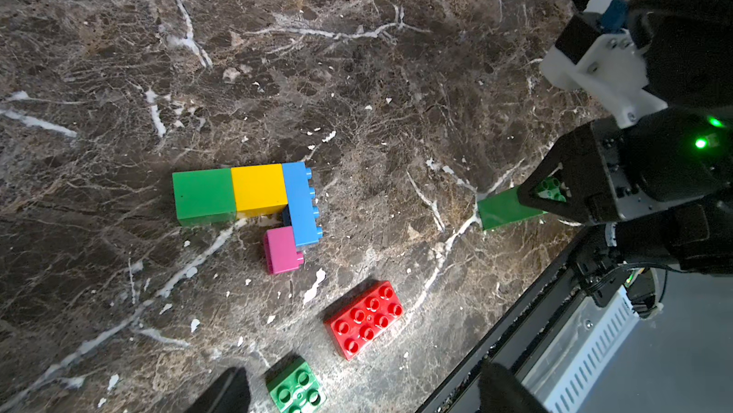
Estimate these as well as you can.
required lateral move for the green block near (203, 189)	Left
Image up/down needed from the tool axis for the studs-up green brick near (295, 389)	Down
TCP lateral offset to the studs-up green brick near (295, 389)	47 mm to the left
